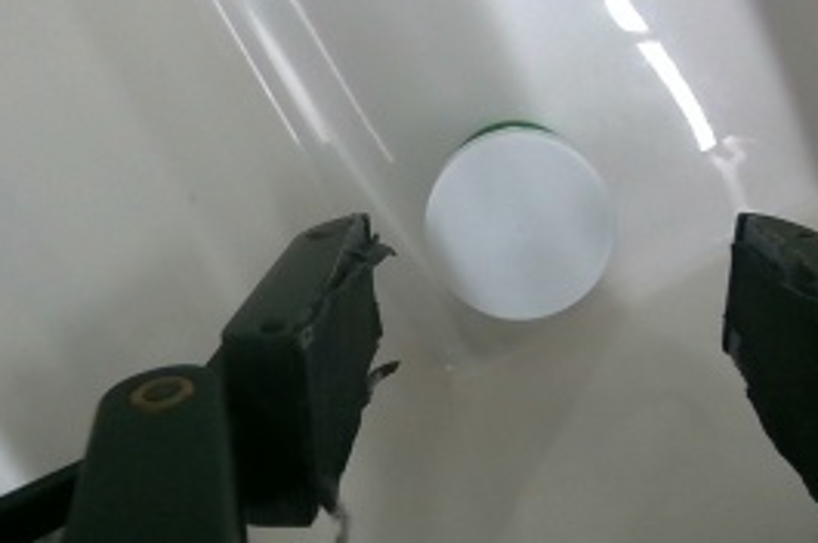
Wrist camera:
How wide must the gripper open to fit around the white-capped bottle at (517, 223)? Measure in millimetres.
39 millimetres
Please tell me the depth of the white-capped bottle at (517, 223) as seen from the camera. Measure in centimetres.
13.7 centimetres
